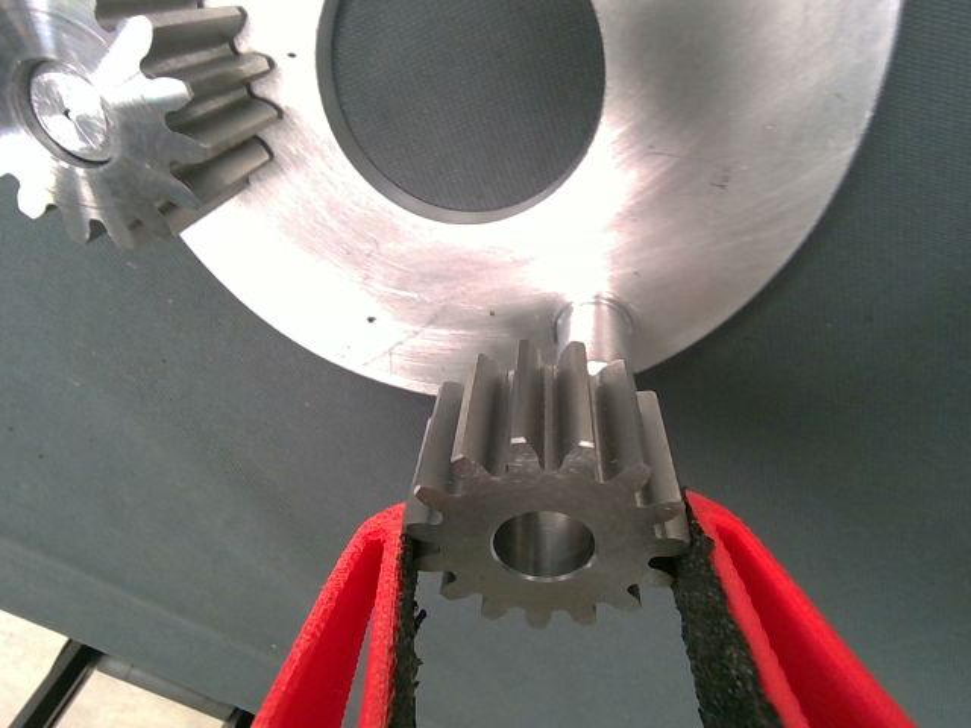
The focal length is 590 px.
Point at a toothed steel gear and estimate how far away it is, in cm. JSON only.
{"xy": [543, 507], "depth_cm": 8.0}
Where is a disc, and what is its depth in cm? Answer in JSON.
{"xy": [736, 109], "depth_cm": 10.0}
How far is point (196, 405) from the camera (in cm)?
16.7
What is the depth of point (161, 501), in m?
0.195
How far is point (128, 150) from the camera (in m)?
0.089
